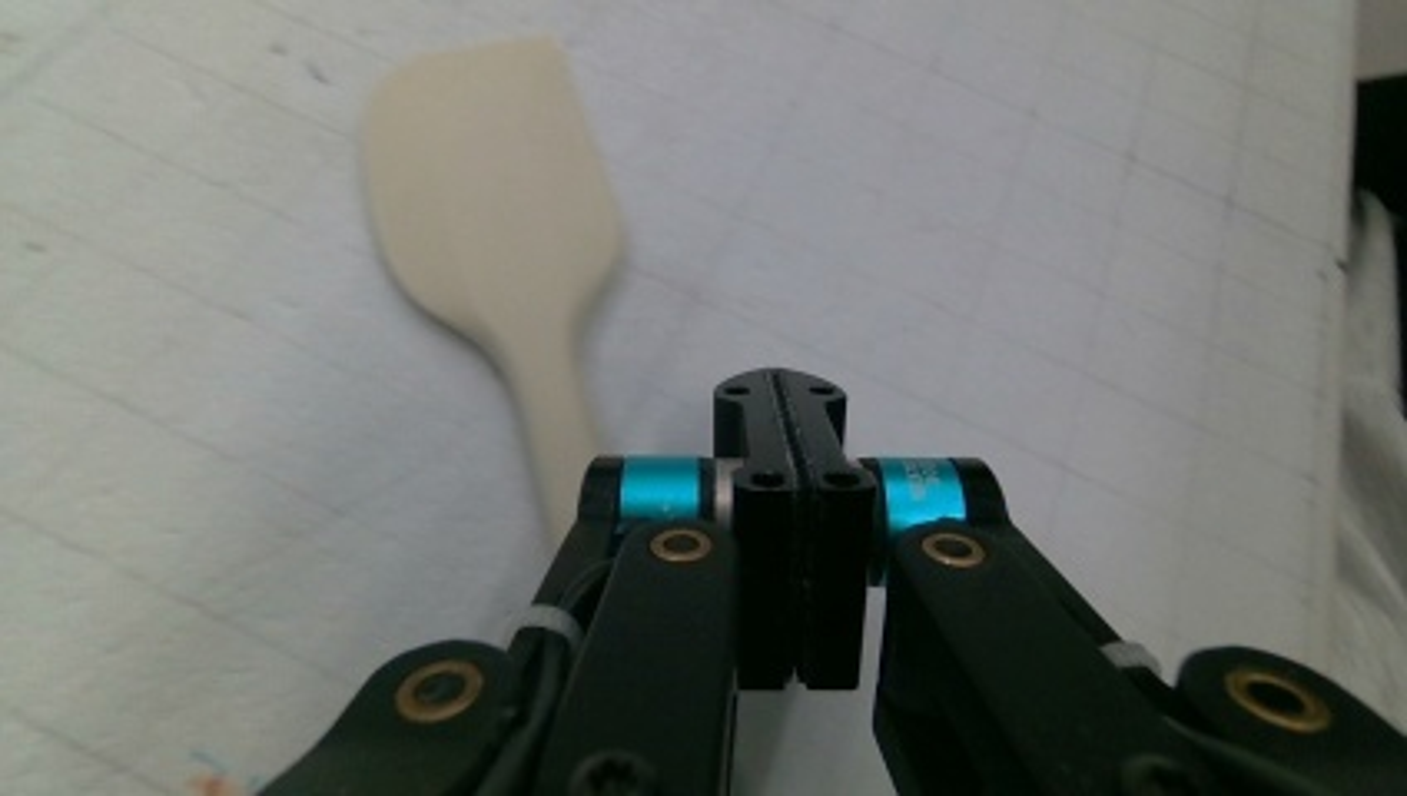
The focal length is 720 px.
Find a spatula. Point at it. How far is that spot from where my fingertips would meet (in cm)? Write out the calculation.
Where the fingertips would meet: at (765, 445), depth ≈ 11.4 cm
Spatula: at (496, 217), depth ≈ 13.1 cm
Forward = object depth − fingertip depth = 13.1 − 11.4 = 1.7 cm
Right of the fingertips ≈ -4.8 cm
Down from the fingertips ≈ -4.1 cm
Total distance = √(forward² + right² + down²) = √(1.7² + (-4.8)² + (-4.1)²) = 6.5 cm
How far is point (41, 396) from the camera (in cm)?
10.7
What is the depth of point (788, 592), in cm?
7.6
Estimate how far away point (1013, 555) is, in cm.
6.6
